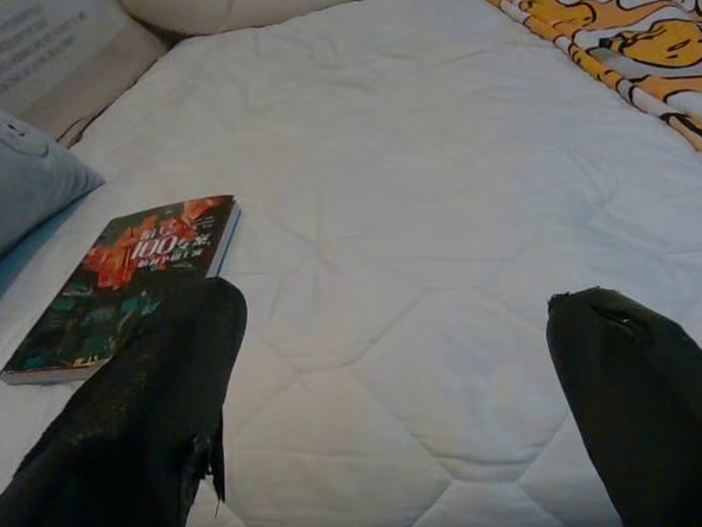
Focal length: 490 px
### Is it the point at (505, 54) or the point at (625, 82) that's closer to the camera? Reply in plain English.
The point at (625, 82) sits closer.

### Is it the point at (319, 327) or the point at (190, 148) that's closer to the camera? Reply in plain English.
The point at (319, 327) sits closer.

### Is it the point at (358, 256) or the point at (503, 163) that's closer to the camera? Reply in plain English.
The point at (358, 256) sits closer.

